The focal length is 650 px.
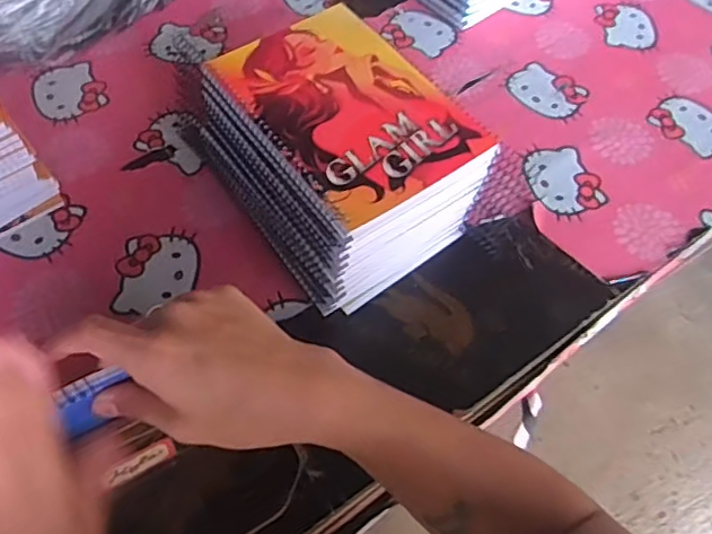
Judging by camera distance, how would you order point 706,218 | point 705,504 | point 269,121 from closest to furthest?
point 269,121
point 706,218
point 705,504

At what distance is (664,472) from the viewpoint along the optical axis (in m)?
1.568

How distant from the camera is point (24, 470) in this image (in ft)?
1.033

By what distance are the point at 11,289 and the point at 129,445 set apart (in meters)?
0.261

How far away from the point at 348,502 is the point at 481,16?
22.56 inches

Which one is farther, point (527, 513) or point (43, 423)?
point (527, 513)

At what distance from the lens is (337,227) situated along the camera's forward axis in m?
0.451

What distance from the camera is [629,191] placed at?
0.677 m

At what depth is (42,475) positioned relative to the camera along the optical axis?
1.053 ft

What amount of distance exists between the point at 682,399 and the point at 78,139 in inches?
59.59

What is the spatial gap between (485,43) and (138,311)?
0.513m

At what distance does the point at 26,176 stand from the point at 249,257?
8.22 inches

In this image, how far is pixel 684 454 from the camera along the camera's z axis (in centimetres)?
159.8

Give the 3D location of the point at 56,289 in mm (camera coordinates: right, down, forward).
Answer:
(-259, 19, 536)

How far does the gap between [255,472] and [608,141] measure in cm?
50.0

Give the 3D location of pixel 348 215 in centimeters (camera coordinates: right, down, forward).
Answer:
(-0.8, -3.8, 45.3)

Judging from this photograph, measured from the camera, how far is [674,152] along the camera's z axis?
0.725m

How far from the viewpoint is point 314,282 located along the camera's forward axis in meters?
0.545

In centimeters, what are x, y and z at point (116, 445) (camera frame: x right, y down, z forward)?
(-12.9, 9.4, 34.5)

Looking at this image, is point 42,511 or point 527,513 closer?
point 42,511

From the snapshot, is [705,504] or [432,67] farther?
[705,504]

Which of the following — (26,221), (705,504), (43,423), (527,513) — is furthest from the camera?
(705,504)

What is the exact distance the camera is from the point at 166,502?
46.1 cm
